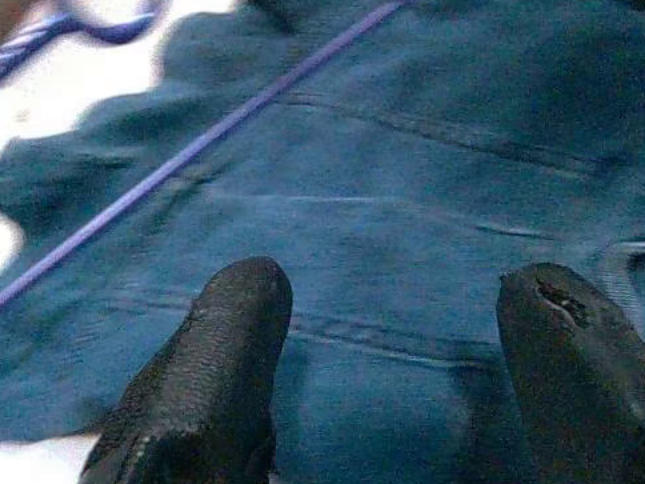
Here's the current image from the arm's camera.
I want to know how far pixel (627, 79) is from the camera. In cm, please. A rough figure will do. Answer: 18 centimetres
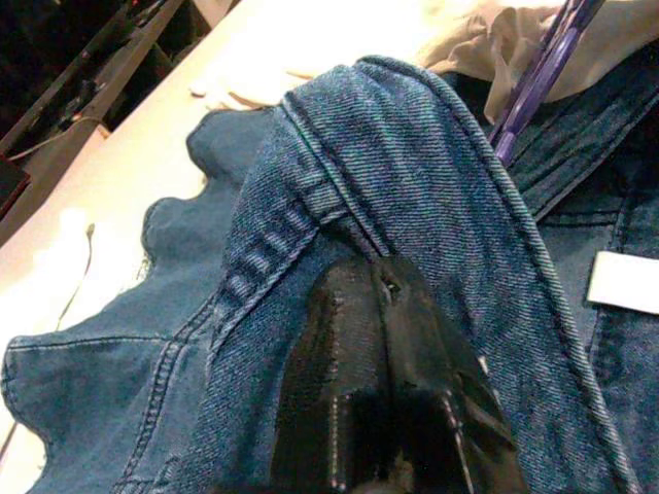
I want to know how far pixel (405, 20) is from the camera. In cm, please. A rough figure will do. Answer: 34 centimetres
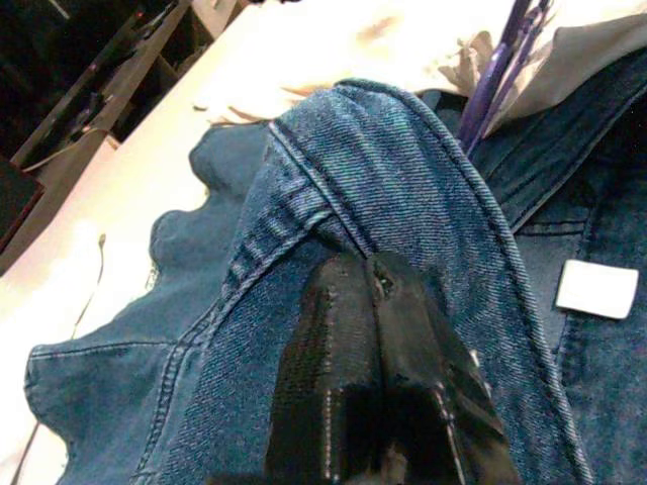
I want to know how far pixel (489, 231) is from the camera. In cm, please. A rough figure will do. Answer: 10 centimetres
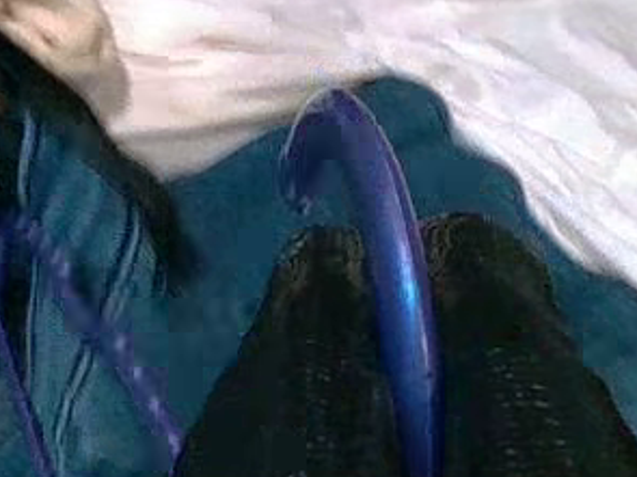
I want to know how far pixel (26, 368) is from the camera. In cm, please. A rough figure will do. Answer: 28 centimetres
